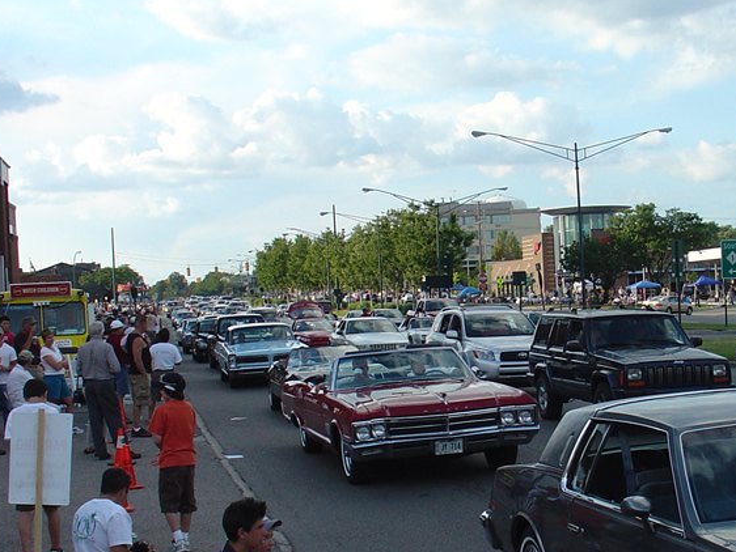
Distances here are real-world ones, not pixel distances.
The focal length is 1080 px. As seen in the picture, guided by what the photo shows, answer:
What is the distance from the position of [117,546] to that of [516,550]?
2.90 m

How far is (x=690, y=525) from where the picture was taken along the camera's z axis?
493cm

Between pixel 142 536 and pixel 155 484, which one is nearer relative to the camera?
pixel 142 536

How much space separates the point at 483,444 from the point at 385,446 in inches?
44.6

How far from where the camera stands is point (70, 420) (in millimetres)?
6962

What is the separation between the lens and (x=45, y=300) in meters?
31.1

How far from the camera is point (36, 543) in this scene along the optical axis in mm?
6394

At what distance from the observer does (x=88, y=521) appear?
314 inches

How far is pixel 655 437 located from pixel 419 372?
8319mm

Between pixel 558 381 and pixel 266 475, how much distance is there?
5694 millimetres

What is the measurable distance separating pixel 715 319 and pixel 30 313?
3539 cm

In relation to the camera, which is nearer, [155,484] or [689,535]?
[689,535]

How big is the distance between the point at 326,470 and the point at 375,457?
2276mm

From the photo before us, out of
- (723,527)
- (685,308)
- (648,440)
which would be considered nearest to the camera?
(723,527)

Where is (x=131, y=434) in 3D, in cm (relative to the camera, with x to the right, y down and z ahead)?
(-389, 264, 1819)

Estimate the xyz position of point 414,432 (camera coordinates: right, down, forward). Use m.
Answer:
(0.53, 1.77, 12.19)

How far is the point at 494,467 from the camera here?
13.1 meters

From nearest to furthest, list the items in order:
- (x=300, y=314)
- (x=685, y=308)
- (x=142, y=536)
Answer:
(x=142, y=536) < (x=300, y=314) < (x=685, y=308)

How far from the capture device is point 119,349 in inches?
753

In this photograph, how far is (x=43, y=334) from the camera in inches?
778

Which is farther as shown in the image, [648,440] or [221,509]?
[221,509]

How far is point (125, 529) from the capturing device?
8.01 m

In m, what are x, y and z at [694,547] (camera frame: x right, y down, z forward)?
(1.50, 1.24, 4.80)
